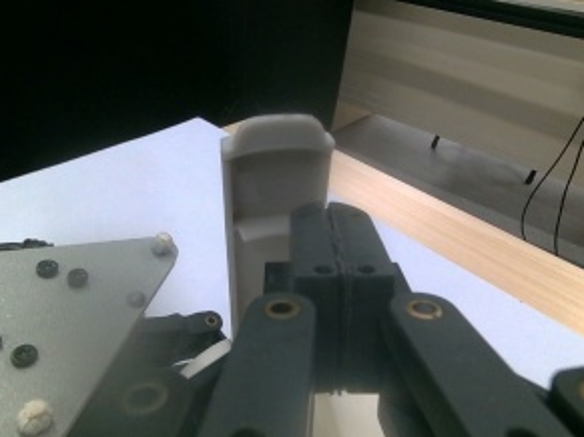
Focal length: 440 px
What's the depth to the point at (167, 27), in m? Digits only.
0.786

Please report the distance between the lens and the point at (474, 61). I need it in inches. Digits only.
50.5

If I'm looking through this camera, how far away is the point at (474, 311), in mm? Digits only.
298

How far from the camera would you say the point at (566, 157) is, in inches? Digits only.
49.1

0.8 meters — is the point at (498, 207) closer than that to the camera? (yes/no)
no

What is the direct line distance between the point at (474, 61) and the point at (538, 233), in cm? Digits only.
64.4

